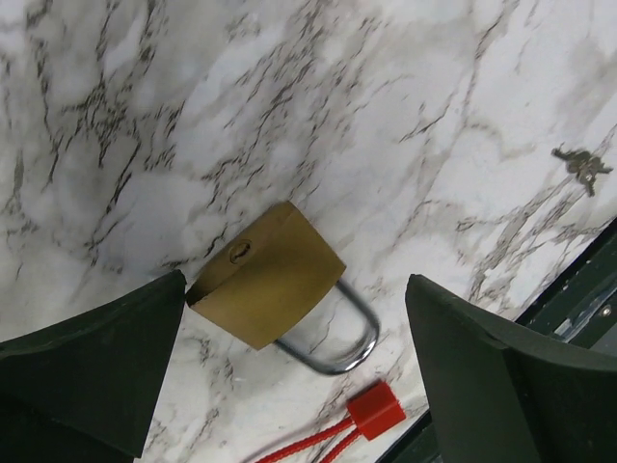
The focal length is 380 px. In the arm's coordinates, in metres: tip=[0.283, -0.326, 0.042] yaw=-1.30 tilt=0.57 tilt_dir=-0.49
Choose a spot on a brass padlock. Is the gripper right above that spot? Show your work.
Brass padlock: pixel (277, 269)
Spot straight below the gripper: (291, 279)
Offset right in the image ≈ -0.006 m
Offset up in the image ≈ 0.006 m
Image right, in the arm's axes = (cos(yaw), sin(yaw)) = (cos(-1.30), sin(-1.30)) = (0.267, -0.964)
Image up, in the arm's axes = (-sin(yaw), cos(yaw)) = (0.964, 0.267)
Move = offset right · image right + offset up · image up = -0.006 · (0.267, -0.964) + 0.006 · (0.964, 0.267) = (0.004, 0.007) m
New position = tip + move = (0.283, -0.326) + (0.004, 0.007) = (0.287, -0.319) m
Distance to move = √(0.004² + 0.007²) = 0.008 m
Lined up (within 0.02 m)? 0.008 < 0.02, so yes
